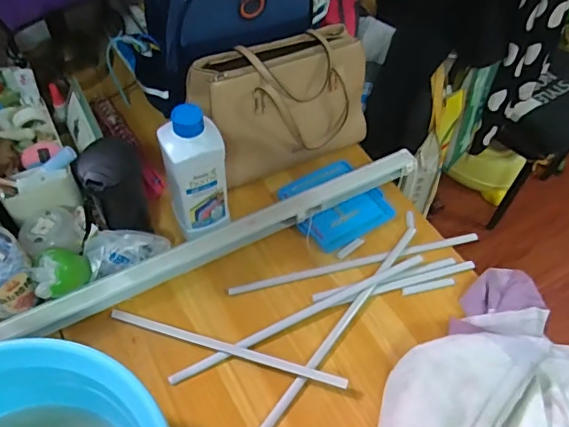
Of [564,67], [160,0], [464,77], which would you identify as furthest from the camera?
[564,67]

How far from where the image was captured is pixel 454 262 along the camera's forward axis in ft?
2.651

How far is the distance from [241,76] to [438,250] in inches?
15.93

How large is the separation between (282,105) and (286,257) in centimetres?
23.1

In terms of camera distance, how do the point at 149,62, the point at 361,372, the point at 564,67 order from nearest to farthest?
the point at 361,372 → the point at 149,62 → the point at 564,67

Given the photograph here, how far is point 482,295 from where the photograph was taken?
770 millimetres

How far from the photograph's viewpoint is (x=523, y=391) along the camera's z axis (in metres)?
0.646

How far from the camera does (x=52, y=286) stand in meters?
0.688

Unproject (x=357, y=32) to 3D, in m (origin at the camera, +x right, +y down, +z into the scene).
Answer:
(0.147, -0.364, 1.043)

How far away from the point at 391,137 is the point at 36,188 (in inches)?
25.74

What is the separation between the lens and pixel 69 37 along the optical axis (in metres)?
1.001

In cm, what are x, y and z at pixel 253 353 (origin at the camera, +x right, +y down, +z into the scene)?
(-4.2, 19.3, 71.2)

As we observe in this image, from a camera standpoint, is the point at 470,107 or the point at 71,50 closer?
the point at 71,50

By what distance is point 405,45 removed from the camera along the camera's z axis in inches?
40.04

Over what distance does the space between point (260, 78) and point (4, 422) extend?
22.21 inches

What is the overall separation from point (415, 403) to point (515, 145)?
4.297 ft

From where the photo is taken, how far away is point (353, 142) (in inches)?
36.93

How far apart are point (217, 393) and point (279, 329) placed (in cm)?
12.2

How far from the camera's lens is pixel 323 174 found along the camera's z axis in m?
0.902

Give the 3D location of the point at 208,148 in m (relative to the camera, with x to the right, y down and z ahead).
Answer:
(-0.101, -0.087, 0.692)

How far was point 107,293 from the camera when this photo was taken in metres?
0.737

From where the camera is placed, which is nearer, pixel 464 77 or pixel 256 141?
pixel 256 141

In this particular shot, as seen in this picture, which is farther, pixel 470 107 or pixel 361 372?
pixel 470 107
